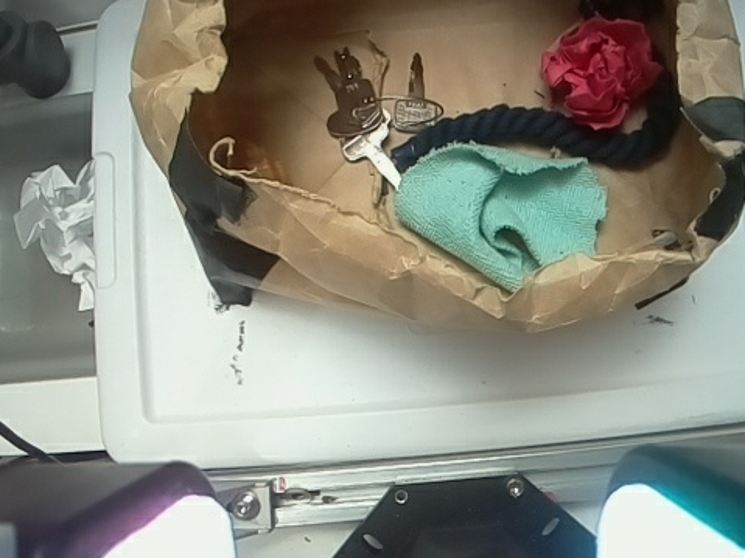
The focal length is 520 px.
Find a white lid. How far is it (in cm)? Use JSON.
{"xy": [436, 376], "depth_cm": 28.4}
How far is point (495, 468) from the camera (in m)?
0.279
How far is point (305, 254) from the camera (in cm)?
18.4
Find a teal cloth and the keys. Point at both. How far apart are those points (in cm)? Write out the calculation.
Teal cloth: at (506, 212), depth ~ 27.8 cm
Keys: at (361, 111), depth ~ 29.6 cm
Offset across the image ~ 10.1 cm
Depth offset = 29.6 - 27.8 = 1.8 cm
Distance = sqrt(offset across the image**2 + depth offset**2) = sqrt(10.1**2 + 1.8**2) = 10.3 cm
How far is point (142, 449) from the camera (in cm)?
28.7
